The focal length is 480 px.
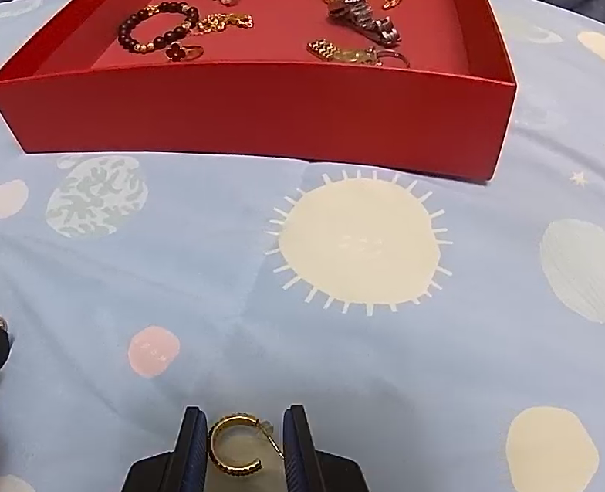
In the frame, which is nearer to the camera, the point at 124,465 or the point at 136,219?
the point at 124,465

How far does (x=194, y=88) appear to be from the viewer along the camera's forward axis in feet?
0.595

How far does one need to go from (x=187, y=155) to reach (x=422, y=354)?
0.443ft

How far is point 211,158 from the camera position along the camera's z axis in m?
0.210

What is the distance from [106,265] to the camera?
0.579ft

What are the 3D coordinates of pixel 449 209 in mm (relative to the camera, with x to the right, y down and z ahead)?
(60, -15, 186)

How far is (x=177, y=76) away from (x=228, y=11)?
16.6 centimetres

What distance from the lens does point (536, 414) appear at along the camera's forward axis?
134mm

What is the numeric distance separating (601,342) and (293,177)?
14.0 cm

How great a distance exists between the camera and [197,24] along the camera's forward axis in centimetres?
29.9

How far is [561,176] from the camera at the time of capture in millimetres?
196

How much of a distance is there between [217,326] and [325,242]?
0.167ft

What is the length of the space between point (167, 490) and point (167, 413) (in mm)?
62

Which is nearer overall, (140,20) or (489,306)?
(489,306)

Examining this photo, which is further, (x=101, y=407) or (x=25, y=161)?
(x=25, y=161)

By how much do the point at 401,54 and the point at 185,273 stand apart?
0.176m

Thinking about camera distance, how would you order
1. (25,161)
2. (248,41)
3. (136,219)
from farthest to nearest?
(248,41), (25,161), (136,219)

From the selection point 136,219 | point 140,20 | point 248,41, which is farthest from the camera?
point 140,20

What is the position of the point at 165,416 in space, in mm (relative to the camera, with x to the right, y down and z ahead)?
(-43, 54, 139)

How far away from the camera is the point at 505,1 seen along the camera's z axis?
12.27 inches

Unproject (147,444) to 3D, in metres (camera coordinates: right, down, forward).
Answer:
(-0.048, 0.062, 0.133)

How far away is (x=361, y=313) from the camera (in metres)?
0.160

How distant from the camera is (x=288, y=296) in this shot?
0.165m
